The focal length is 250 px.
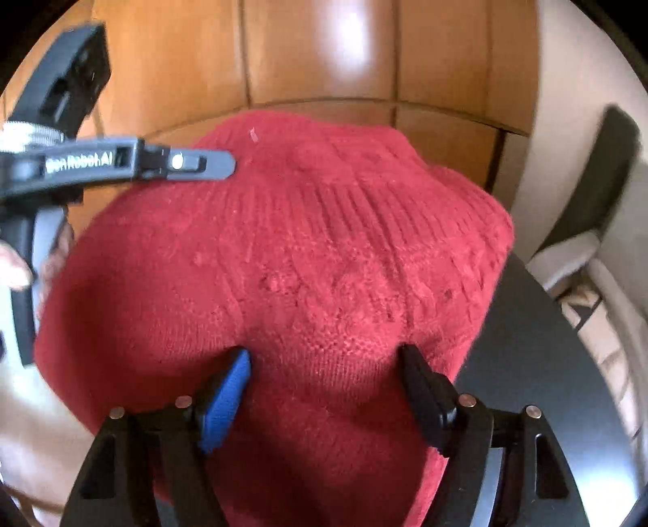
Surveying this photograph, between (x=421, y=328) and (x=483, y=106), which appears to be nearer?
(x=421, y=328)

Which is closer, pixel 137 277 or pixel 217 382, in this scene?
pixel 217 382

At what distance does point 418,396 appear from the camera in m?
0.087

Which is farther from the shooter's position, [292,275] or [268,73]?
[268,73]

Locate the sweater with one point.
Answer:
[292,251]

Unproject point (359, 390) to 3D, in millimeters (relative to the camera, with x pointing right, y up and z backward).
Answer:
(16, -47, -102)

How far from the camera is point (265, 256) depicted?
0.441ft

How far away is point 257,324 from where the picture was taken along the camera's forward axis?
11.6 centimetres

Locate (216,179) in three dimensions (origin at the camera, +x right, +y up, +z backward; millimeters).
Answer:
(-84, 81, -171)

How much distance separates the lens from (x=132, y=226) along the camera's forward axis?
0.141 m

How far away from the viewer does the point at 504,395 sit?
0.155 meters

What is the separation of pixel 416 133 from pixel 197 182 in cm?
65.6

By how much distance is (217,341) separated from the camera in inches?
4.39

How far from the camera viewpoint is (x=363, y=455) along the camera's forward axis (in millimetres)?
86

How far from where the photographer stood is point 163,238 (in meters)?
0.139

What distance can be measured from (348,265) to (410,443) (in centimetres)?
9.3

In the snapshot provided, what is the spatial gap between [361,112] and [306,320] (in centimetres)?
64.0

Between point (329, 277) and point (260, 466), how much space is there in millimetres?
97
